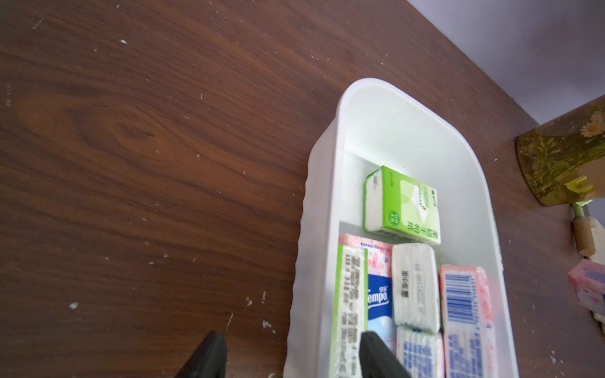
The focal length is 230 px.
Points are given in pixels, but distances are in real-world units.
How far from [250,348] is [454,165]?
0.727 ft

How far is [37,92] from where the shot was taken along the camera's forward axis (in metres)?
0.129

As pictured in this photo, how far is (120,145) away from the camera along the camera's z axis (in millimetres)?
140

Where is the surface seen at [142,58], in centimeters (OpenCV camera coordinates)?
(-11.1, -8.4, 16.2)

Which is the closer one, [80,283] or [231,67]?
[80,283]

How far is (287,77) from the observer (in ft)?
0.727

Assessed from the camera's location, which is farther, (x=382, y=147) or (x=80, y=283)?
(x=382, y=147)

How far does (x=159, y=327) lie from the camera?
12.1 cm

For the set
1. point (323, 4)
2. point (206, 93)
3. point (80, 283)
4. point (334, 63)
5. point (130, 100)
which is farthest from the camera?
point (323, 4)

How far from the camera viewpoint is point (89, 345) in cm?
10.6

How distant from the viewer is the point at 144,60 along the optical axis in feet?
0.534

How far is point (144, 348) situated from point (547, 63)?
0.717 meters

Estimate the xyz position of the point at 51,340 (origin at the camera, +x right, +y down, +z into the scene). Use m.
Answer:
(-0.120, 0.067, 0.100)

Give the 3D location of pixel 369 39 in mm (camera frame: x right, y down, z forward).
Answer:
(87, -179, 309)

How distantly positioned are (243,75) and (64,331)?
192 mm

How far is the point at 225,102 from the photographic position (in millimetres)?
183

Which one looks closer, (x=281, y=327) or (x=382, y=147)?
(x=281, y=327)

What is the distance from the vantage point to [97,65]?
0.148m

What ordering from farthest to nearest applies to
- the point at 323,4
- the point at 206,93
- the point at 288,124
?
1. the point at 323,4
2. the point at 288,124
3. the point at 206,93

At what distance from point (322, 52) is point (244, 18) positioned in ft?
0.275

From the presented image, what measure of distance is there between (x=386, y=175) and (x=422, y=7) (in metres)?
0.379

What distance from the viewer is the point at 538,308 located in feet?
1.058

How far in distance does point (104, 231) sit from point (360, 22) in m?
0.344
